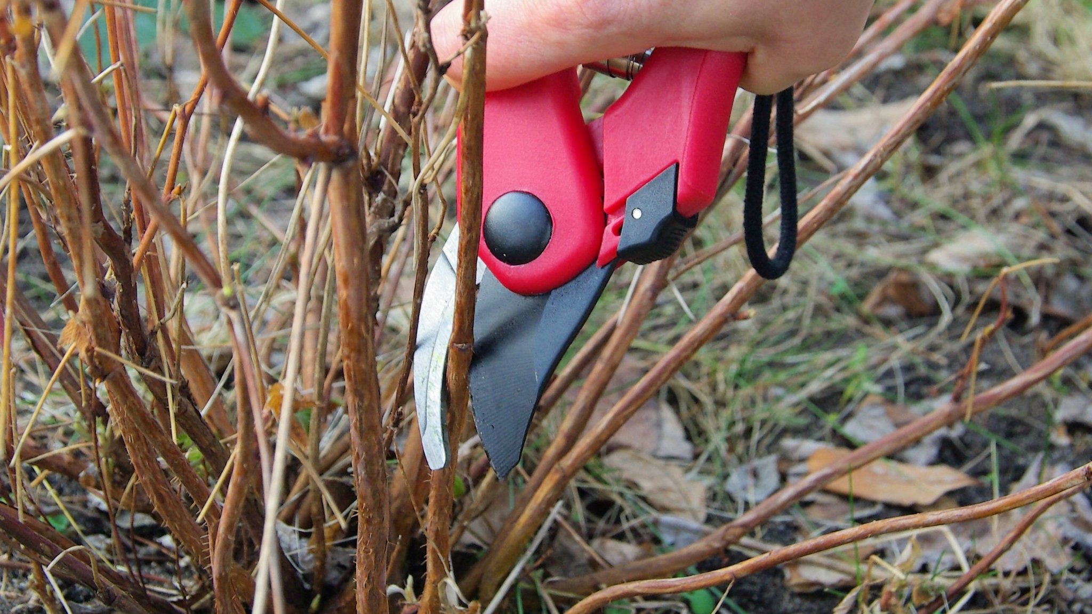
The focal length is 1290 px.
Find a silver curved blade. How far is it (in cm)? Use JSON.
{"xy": [437, 353], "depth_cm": 31.3}
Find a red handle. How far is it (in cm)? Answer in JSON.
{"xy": [629, 155], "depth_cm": 31.6}
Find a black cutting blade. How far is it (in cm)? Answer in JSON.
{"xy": [522, 355], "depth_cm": 31.6}
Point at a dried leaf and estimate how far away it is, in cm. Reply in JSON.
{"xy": [891, 479], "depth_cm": 47.0}
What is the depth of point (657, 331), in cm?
55.5
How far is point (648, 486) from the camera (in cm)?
46.2
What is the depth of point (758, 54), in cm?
30.5
